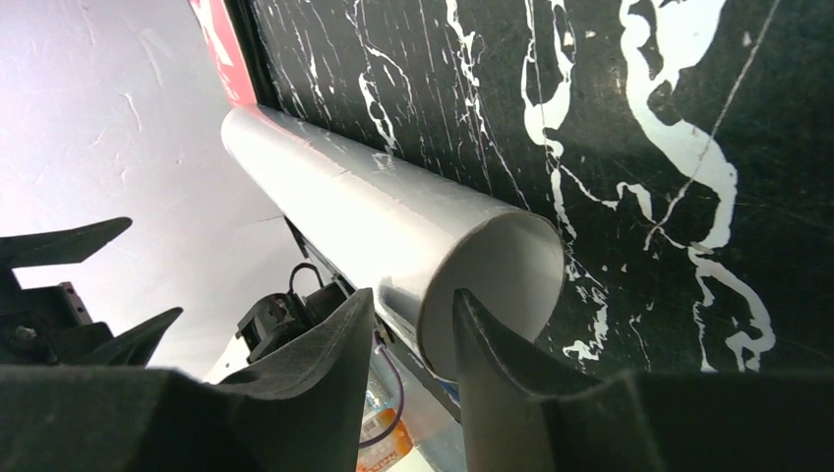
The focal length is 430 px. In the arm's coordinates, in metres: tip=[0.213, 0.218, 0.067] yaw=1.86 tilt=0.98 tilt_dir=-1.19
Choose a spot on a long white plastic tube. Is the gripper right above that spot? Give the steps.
Long white plastic tube: pixel (421, 238)
Going straight down, the gripper lands at: (413, 297)
Error right in the picture ≈ -0.009 m
Error up in the picture ≈ 0.017 m
Picture right, in the arm's axes = (cos(yaw), sin(yaw)) = (cos(1.86), sin(1.86)) = (-0.285, 0.958)
Picture up, in the arm's axes = (-sin(yaw), cos(yaw)) = (-0.958, -0.285)
Move = error right × picture right + error up × picture up = -0.009 × (-0.285, 0.958) + 0.017 × (-0.958, -0.285) = (-0.014, -0.013) m
Target = tip + move = (0.213, 0.218) + (-0.014, -0.013) = (0.199, 0.205) m
Length of the move = √((-0.014)² + (-0.013)²) = 0.019 m
Lined up (within 0.02 m)? 0.019 < 0.02, so yes
